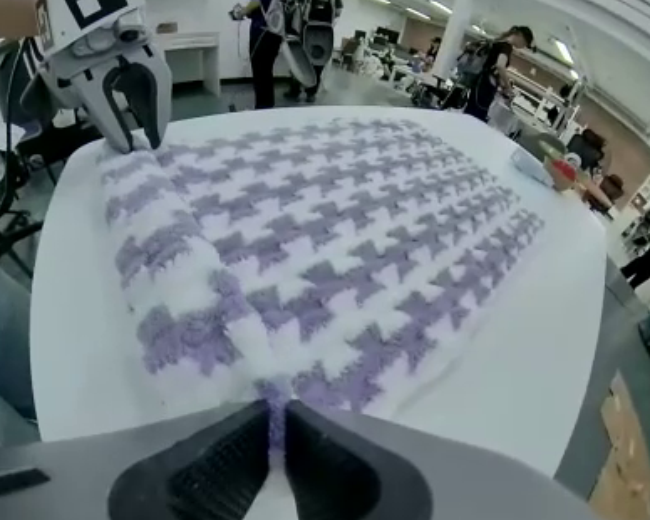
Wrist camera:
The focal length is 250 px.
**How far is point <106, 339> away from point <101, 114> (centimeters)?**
Approximately 23.0 cm

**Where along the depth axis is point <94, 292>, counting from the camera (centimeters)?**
Approximately 12.4 cm

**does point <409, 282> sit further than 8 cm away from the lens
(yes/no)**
Yes

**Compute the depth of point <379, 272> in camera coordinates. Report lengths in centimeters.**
Approximately 19.0 cm

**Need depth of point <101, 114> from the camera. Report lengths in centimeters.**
Approximately 17.9 cm

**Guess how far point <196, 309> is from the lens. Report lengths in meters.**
Approximately 0.119 m

